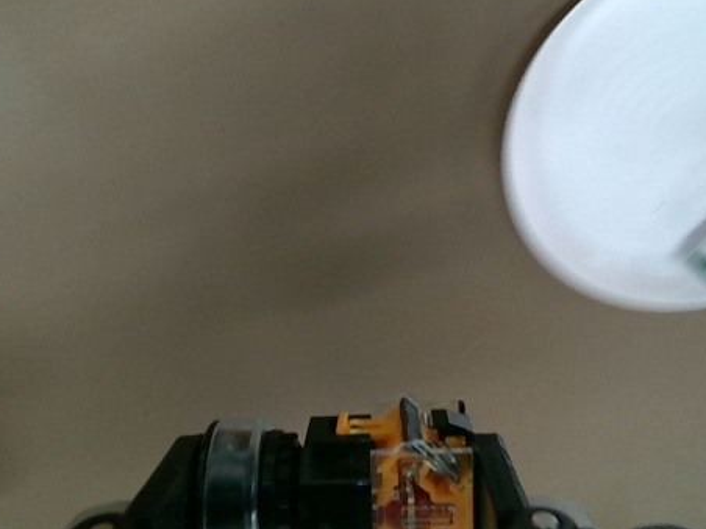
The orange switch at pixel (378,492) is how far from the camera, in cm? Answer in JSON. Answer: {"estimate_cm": 14.4}
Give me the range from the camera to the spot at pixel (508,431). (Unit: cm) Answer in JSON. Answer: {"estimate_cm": 40.7}
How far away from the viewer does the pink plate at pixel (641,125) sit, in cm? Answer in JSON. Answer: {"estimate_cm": 29.0}
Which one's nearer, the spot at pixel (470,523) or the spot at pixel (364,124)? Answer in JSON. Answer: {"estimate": "spot at pixel (470,523)"}
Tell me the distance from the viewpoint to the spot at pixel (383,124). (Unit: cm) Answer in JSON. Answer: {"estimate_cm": 31.0}
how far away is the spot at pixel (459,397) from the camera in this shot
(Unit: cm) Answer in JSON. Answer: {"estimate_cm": 39.5}
